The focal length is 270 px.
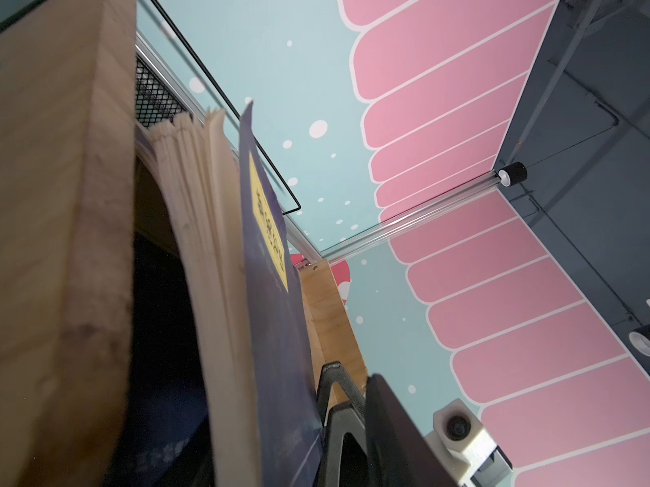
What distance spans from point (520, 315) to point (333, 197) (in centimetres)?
47.8

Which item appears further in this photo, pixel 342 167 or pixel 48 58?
pixel 342 167

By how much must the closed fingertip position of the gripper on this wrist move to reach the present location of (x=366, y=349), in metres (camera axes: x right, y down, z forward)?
(0.108, 0.198, 0.600)

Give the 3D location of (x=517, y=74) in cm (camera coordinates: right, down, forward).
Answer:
(33.6, -27.9, 49.6)

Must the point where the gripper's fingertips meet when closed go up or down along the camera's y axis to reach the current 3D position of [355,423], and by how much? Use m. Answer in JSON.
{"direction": "down", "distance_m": 0.055}

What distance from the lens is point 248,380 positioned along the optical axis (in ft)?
0.209

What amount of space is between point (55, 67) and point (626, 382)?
86.1 cm

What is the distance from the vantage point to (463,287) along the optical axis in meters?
0.686

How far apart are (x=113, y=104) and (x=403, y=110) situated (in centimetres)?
46.9

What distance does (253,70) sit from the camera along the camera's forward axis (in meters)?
0.316

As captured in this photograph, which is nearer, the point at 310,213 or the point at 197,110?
the point at 197,110

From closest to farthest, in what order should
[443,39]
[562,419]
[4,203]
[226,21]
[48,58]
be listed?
[4,203] → [48,58] → [226,21] → [443,39] → [562,419]

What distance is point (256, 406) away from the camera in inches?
2.51

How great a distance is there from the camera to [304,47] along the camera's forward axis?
319 mm

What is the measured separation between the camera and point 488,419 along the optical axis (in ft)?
1.938

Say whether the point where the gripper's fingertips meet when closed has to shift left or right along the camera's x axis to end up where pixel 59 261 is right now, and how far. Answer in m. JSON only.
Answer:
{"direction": "left", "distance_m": 0.042}

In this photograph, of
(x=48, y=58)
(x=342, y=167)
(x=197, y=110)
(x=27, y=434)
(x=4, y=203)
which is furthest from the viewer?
(x=342, y=167)

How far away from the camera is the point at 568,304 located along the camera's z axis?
24.49 inches

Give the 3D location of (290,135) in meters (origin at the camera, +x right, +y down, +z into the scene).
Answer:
(-0.055, -0.157, 0.415)

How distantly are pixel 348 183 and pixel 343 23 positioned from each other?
0.283m

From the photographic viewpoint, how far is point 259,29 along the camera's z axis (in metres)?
0.285

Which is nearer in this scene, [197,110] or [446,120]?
[197,110]

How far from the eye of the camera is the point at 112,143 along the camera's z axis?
68mm

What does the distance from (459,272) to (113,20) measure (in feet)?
2.442

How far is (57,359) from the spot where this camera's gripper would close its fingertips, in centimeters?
7.2

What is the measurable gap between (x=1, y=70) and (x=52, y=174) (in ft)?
0.270

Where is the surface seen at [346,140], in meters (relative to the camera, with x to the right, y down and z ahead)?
(0.036, -0.168, 0.470)
